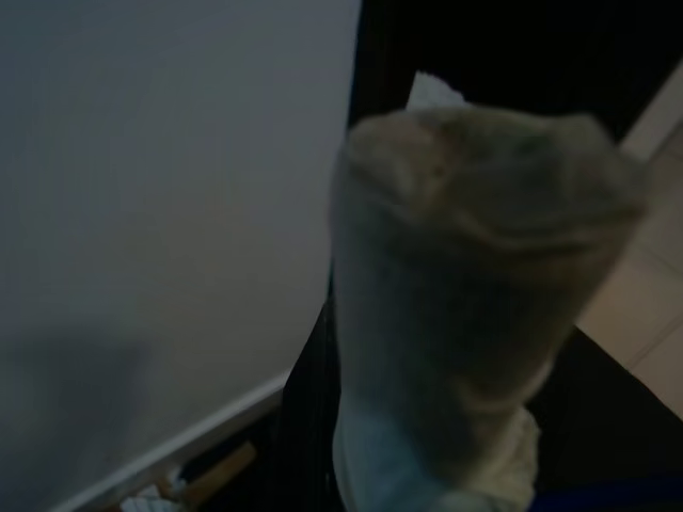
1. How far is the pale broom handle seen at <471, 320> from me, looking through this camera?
approximately 0.067 metres
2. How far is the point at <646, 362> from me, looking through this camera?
approximately 0.876 metres
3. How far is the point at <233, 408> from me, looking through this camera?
approximately 0.692 metres
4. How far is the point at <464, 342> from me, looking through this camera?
approximately 0.068 metres
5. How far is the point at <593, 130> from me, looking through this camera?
approximately 0.071 metres
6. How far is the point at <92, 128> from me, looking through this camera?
approximately 0.283 metres
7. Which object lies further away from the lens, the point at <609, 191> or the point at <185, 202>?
the point at <185, 202>
